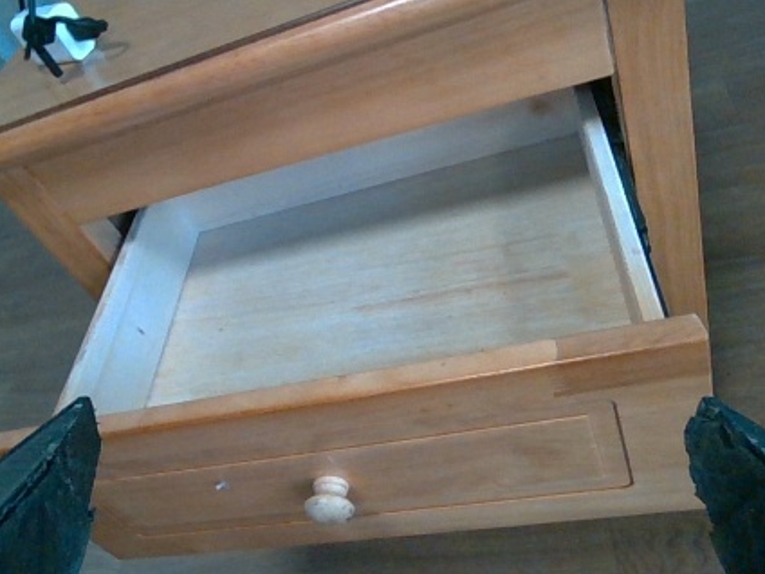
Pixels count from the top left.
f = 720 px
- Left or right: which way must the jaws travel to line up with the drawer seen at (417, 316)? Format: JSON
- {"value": "right"}
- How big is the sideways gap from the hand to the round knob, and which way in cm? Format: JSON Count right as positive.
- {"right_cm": -0.5}
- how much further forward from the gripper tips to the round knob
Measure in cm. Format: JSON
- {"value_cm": 17.1}
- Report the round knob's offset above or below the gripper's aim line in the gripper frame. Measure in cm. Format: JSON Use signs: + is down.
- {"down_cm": 22.0}
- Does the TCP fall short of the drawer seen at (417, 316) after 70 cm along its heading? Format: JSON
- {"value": false}
